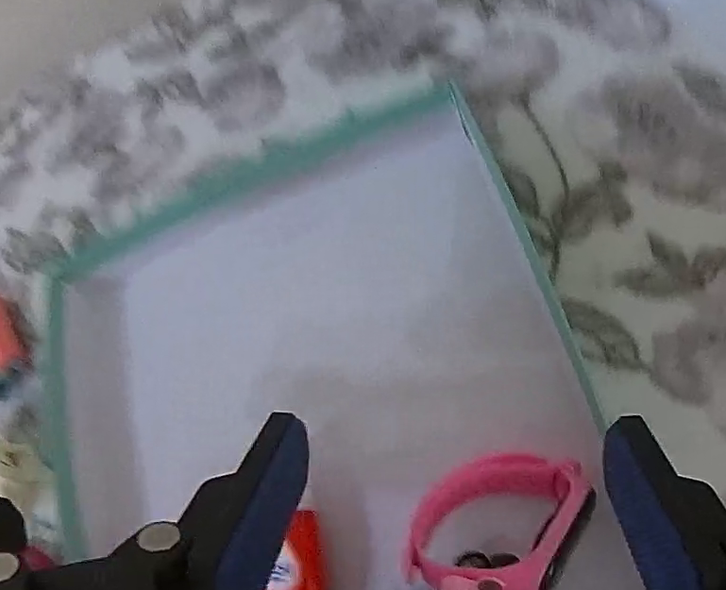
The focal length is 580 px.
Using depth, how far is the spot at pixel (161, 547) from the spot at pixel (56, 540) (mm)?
Close to 248 mm.

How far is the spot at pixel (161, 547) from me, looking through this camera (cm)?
The depth is 7.5 cm.

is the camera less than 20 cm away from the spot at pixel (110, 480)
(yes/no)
No.

